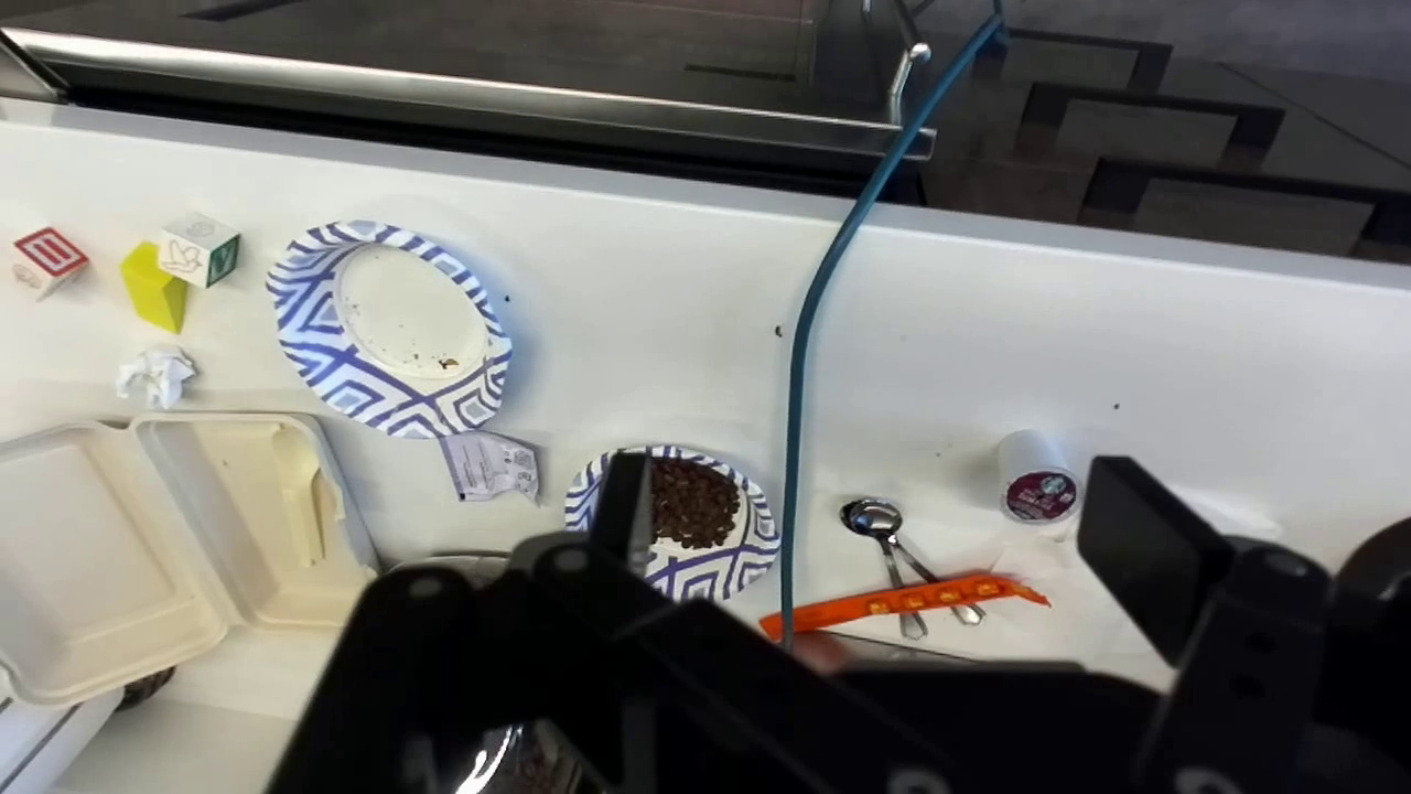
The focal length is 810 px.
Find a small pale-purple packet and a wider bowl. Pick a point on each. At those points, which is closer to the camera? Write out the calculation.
Small pale-purple packet: pixel (491, 465), depth ≈ 58.9 cm
Wider bowl: pixel (320, 320), depth ≈ 51.8 cm
Compare the depths: 51.8 < 58.9
Closer: wider bowl
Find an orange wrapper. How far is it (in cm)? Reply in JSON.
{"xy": [926, 596], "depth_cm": 59.2}
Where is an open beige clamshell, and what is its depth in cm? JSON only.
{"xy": [100, 540], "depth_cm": 63.6}
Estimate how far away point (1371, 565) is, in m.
0.525
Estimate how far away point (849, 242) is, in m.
0.459
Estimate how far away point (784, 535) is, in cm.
55.5
